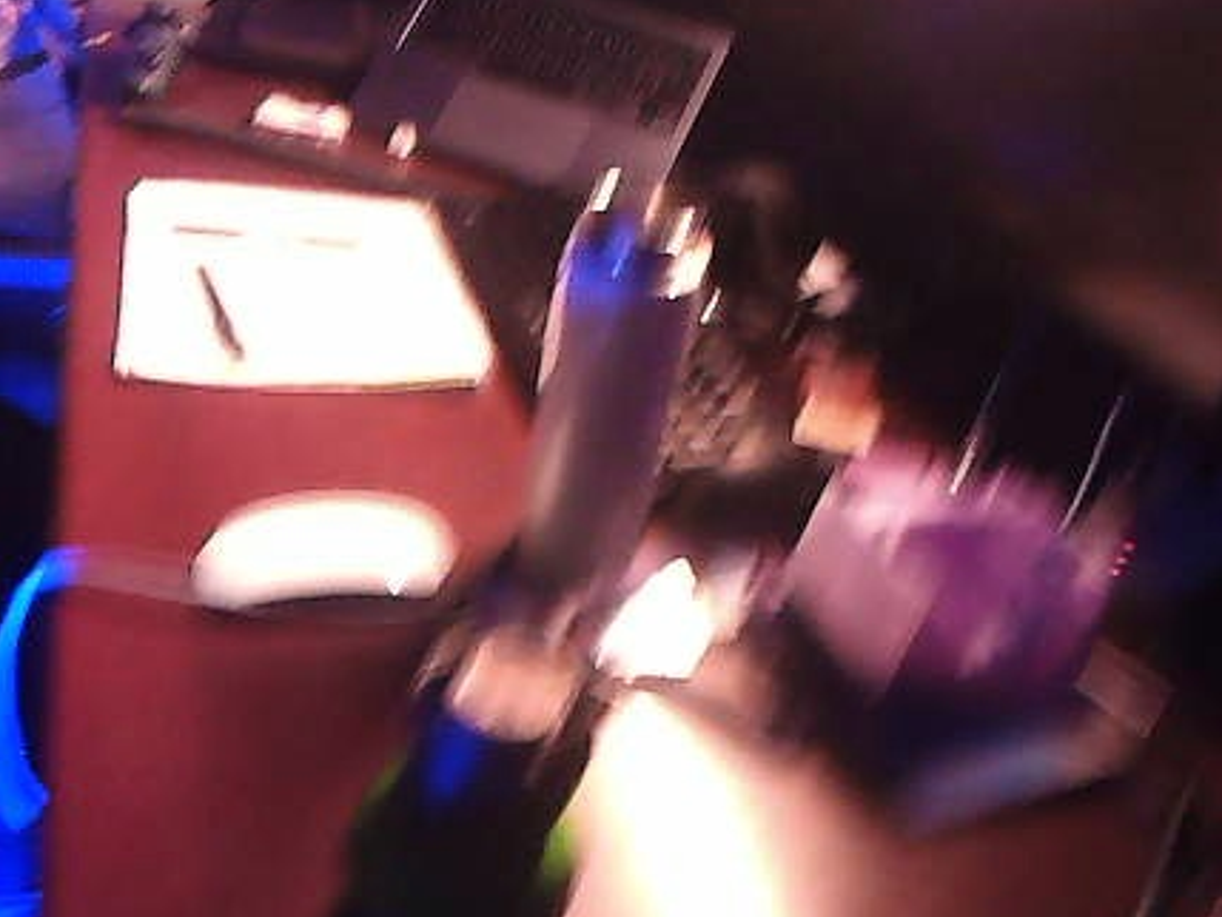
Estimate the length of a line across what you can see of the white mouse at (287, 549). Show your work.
Actual size ≈ 12.8 cm
Endpoints: (195, 555), (454, 539)
Size in pixels = sqrt((454 - 195)^2 + (555 - 539)^2) = 259 px
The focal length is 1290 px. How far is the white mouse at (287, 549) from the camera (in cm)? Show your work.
Distance = focal length * actual size / size in pixels = 1290 * 12.8 / 259 = 63.8 cm
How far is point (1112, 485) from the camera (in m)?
0.769
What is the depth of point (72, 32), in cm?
131.5
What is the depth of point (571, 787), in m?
0.420
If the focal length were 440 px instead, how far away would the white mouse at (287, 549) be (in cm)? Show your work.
Distance = focal length * actual size / size in pixels = 440 * 12.8 / 259 = 21.7 cm
